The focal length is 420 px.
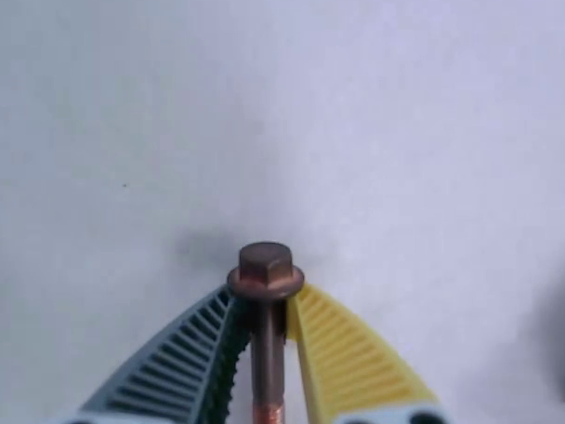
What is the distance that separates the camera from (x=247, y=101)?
12.8 centimetres

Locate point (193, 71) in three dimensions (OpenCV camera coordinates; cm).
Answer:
(-2.7, -4.2, 12.5)

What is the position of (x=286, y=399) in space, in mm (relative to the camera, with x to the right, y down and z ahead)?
(1, 63, 142)

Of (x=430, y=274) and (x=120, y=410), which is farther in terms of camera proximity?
(x=430, y=274)

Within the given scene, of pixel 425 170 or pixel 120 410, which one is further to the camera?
pixel 425 170

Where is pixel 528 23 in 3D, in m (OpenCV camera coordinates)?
(0.076, -0.058, 0.130)

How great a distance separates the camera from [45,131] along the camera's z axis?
0.126 meters

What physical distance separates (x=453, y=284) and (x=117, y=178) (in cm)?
11.3

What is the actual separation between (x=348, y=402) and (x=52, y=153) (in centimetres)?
10.8

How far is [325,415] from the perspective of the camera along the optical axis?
80mm

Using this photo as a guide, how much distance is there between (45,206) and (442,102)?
12.7 centimetres

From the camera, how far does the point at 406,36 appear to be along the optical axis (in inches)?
5.03

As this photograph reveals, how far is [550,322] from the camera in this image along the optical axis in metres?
0.144

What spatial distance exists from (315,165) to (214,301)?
5.2cm

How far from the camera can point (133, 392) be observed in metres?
0.082

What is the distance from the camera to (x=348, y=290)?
138 millimetres

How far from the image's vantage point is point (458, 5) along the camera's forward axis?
0.418 ft

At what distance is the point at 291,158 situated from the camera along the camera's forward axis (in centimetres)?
13.1

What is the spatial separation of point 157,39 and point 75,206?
0.056 metres

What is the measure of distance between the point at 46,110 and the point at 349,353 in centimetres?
11.0

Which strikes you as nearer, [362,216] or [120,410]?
[120,410]
